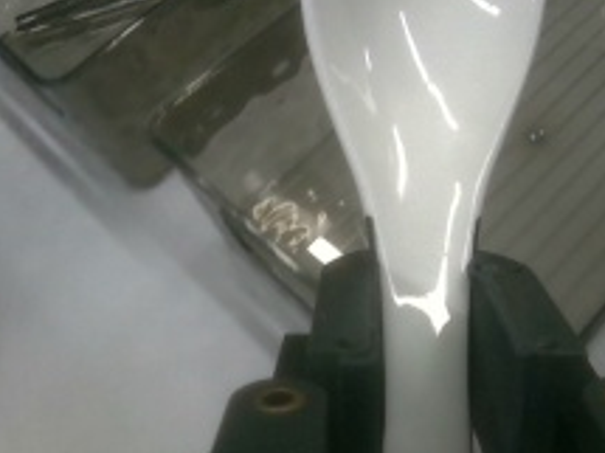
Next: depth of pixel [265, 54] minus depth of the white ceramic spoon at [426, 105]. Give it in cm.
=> 14 centimeters.
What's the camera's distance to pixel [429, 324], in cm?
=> 9 centimeters.
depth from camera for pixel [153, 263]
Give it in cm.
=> 28 centimeters.
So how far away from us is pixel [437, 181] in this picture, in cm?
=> 9 centimeters.
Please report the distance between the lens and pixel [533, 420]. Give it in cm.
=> 7 centimeters.
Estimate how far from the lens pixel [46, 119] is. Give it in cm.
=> 34 centimeters.
